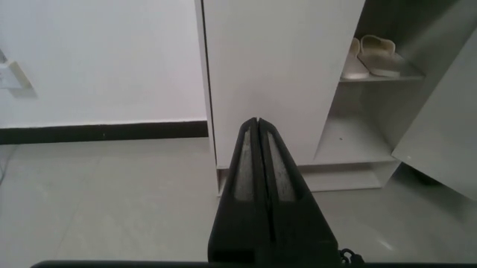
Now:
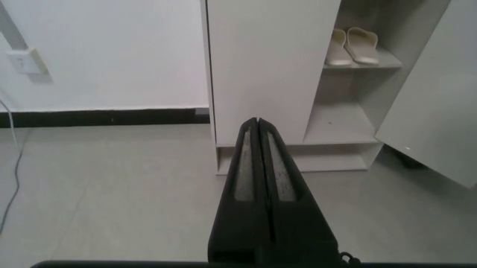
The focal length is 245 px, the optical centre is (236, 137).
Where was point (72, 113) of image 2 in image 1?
[60, 128]
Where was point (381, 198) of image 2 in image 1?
[399, 221]
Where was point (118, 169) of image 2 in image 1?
[109, 191]
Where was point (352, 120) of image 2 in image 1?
[366, 136]
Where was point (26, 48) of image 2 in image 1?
[5, 60]
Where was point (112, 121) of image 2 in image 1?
[104, 136]
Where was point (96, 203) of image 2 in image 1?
[84, 231]
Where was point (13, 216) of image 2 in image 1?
out of view
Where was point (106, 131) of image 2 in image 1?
[98, 147]
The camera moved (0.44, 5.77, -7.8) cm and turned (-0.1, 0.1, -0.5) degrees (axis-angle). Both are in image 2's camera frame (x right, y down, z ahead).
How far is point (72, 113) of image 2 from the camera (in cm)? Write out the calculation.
Match in image 1: (60, 128)
Lens distortion: small
Without the rotation = (60, 128) rotated by (0.1, -0.1, 0.5) degrees = (59, 126)
Parallax in x = 59 - 72 = -13 px
Pixels from centre = 59 - 236 = -177 px
Depth = (focal length * move right - pixels from centre * move ahead) / parallax = (245 * 0.44 - (-177) * (-7.8)) / (-13) = (107.8 - 1380.6) / (-13) = -1272.8 / (-13) = 97.9 cm
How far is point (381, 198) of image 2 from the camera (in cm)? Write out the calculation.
Match in image 1: (399, 221)
Lens distortion: small
Without the rotation = (399, 221) rotated by (0.1, -0.1, 0.5) degrees = (398, 222)
Parallax in y = 222 - 198 = 24 px
Pixels from centre = 222 - 137 = 85 px
Depth = (focal length * move down - pixels from centre * move ahead) / parallax = (245 * 5.77 - 85 * (-7.8)) / 24 = (1413.65 - (-663)) / 24 = 2076.65 / 24 = 86.5 cm
